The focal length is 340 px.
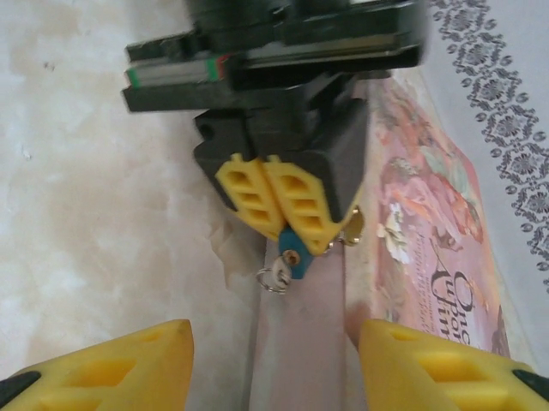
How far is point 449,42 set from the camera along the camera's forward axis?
1.746 feet

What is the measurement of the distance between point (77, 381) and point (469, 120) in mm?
605

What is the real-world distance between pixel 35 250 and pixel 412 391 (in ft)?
0.57

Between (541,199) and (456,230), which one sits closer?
(456,230)

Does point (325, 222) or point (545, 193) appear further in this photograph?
point (545, 193)

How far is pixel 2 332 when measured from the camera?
0.479ft

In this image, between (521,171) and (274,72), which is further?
(521,171)

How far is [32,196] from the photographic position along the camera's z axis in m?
0.17

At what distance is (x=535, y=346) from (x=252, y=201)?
1.920ft

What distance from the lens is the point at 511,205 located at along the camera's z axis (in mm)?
506

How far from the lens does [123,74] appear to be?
8.58 inches

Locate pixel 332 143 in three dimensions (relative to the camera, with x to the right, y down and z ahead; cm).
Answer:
(1.8, -2.1, 10.8)

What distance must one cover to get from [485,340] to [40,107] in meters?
0.31

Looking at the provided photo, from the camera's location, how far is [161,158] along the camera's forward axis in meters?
0.22

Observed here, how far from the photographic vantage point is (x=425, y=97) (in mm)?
514

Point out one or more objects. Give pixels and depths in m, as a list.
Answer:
- padlock (293, 259): 0.158 m

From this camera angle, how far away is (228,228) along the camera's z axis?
9.14 inches

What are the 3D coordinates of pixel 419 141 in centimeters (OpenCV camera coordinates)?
(10.5, -4.9, 24.4)
